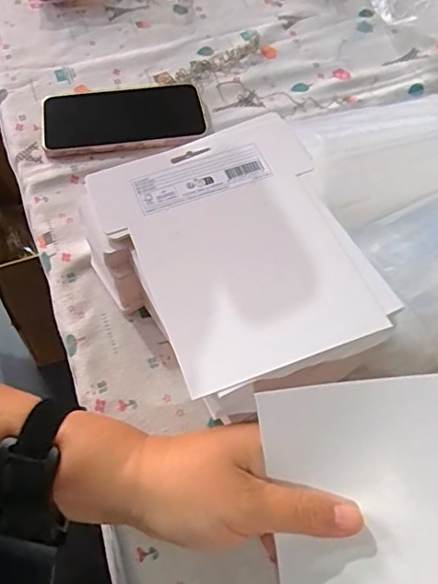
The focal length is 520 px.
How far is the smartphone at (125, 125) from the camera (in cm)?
49.9
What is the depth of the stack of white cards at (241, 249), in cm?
37.7
